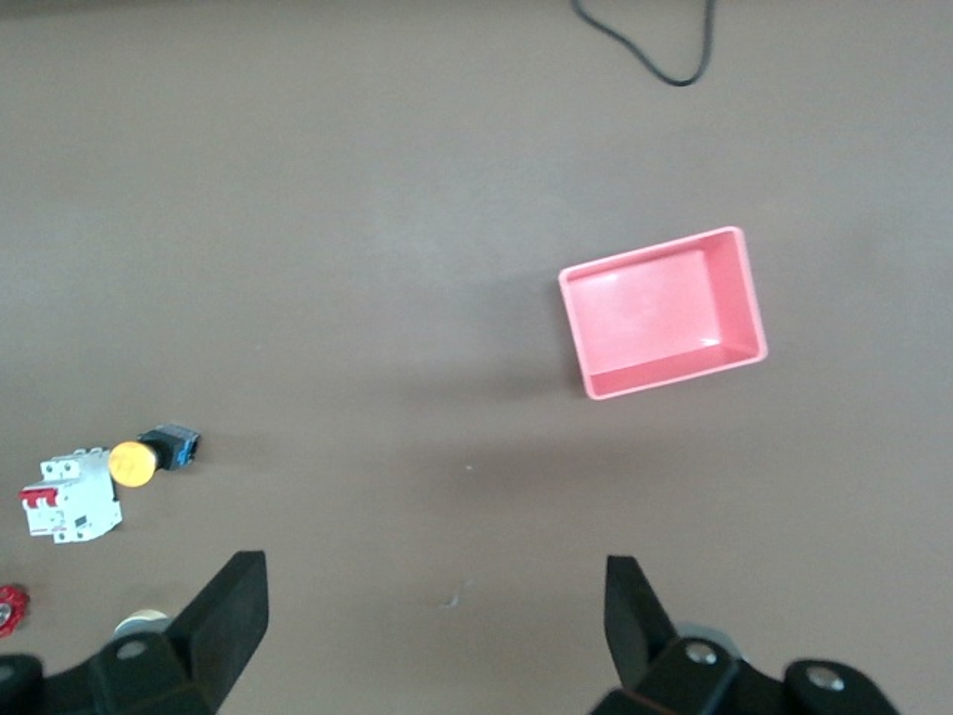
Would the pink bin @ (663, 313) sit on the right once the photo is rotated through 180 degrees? no
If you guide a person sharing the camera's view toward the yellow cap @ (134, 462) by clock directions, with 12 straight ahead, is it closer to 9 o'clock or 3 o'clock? 9 o'clock
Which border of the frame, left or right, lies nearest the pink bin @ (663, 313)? right
